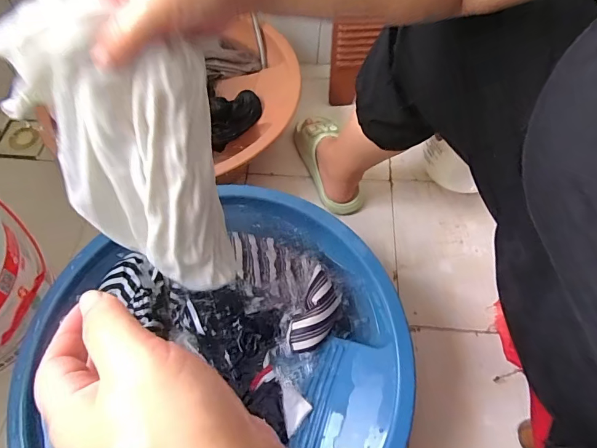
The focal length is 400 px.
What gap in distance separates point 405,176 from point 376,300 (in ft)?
1.202

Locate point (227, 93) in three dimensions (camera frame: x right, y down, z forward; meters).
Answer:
(-0.150, -0.275, 0.830)

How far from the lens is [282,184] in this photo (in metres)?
0.832

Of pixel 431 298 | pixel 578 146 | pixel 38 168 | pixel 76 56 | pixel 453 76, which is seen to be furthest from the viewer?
pixel 38 168

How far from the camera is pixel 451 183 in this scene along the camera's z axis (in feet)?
2.602

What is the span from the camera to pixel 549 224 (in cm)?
21.2

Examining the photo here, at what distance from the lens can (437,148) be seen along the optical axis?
0.755 m

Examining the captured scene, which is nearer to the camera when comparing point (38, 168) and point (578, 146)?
point (578, 146)

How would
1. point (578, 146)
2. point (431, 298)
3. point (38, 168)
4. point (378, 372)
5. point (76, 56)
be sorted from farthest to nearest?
point (38, 168)
point (431, 298)
point (378, 372)
point (76, 56)
point (578, 146)

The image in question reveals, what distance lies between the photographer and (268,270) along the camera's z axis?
0.605 m

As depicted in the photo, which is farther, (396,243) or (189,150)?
(396,243)

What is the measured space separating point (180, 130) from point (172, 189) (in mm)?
66

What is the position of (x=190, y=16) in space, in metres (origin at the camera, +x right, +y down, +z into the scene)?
(-0.068, -0.130, 0.244)

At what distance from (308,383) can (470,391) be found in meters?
0.288

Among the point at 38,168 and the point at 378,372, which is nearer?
the point at 378,372

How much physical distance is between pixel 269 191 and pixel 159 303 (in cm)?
22.9

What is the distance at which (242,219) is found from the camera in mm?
641

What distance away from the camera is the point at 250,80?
820mm

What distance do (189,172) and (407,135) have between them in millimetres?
350

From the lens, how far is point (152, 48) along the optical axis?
0.251 metres

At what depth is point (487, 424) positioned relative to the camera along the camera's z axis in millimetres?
628

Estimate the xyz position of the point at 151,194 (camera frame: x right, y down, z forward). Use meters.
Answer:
(-0.133, -0.027, 0.357)

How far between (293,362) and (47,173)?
0.702 meters
